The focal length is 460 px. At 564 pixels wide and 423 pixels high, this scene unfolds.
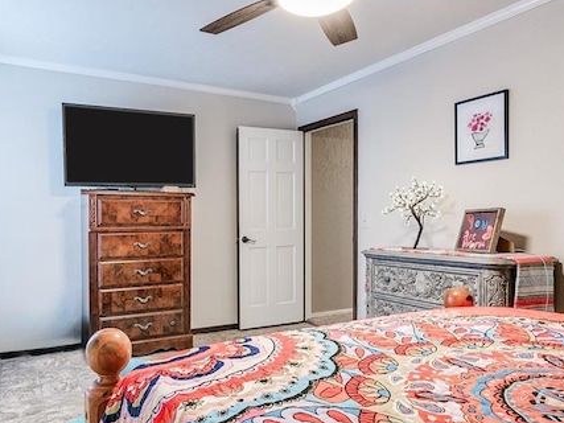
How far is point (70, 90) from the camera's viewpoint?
3.92 m

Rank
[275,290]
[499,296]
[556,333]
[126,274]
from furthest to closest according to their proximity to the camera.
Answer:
[275,290] > [126,274] > [499,296] > [556,333]

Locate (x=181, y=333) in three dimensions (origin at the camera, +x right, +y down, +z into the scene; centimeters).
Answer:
(-85, 103, 378)

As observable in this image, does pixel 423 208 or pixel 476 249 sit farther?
pixel 423 208

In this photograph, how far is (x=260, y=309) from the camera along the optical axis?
4734mm

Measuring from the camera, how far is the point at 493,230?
2791mm

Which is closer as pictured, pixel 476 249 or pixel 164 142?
pixel 476 249

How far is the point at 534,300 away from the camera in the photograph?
253cm

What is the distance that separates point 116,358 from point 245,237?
339 centimetres

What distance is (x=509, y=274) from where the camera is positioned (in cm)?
251

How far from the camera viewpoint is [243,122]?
481cm

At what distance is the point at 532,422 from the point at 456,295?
1174 mm

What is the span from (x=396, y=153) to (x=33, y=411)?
124 inches

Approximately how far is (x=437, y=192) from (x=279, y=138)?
1962mm

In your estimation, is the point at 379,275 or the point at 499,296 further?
the point at 379,275

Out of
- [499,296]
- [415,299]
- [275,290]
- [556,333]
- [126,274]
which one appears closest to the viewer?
[556,333]

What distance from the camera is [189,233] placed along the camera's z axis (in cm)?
386

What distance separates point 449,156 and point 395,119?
626mm

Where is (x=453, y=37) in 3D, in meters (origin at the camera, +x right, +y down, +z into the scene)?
(1.20, -1.21, 3.28)

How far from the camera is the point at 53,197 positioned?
151 inches

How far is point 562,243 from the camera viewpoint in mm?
2653

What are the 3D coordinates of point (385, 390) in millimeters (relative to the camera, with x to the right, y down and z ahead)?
(215, 375, 956)

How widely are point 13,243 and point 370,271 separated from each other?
288cm
